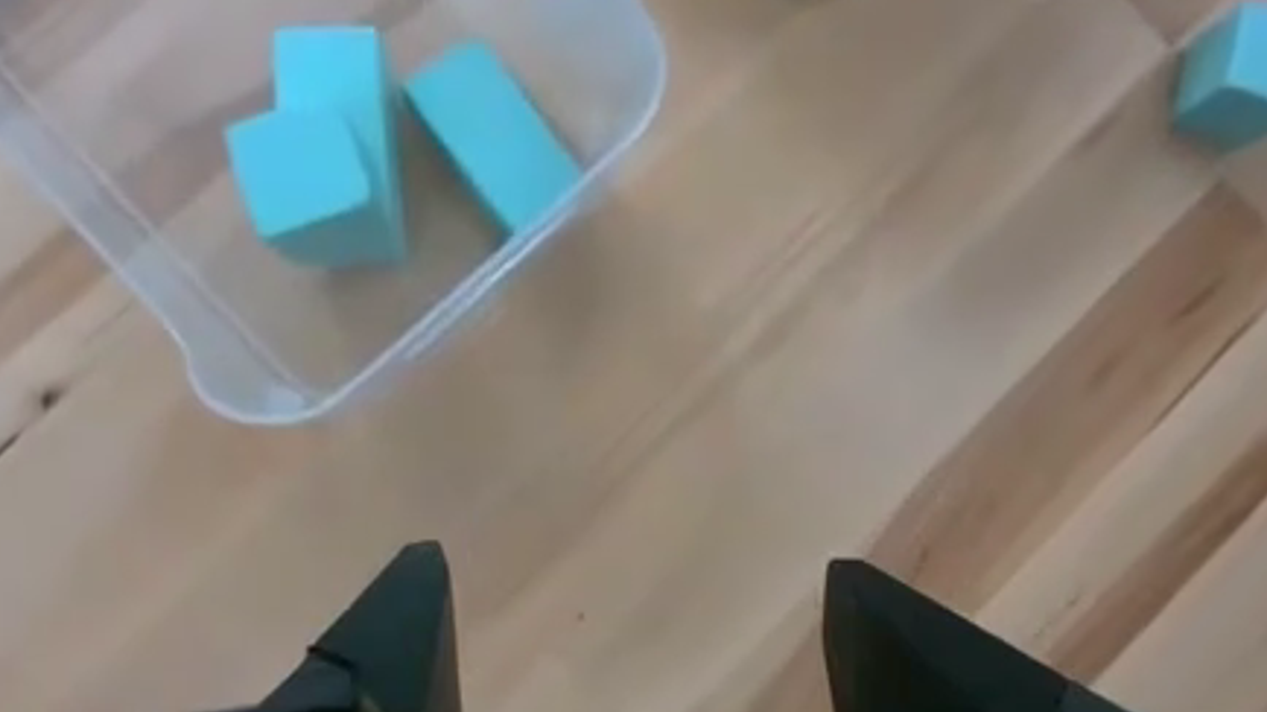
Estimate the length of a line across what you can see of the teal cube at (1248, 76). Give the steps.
Real span ≈ 4.7 cm
Opposite edges: (1235, 150), (1262, 0)
Span in the image = √((1262 - 1235)² + (150 - 0)²) = 152 px
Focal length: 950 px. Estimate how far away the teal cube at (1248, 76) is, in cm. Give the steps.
Depth = focal length · real span / span in the image = 950 · 4.7 / 152 = 29.4 cm
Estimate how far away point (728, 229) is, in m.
0.310
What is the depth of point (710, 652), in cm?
29.9
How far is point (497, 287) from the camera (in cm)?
30.1
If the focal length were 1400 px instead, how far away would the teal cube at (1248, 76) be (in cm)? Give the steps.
Depth = focal length · real span / span in the image = 1400 · 4.7 / 152 = 43.3 cm
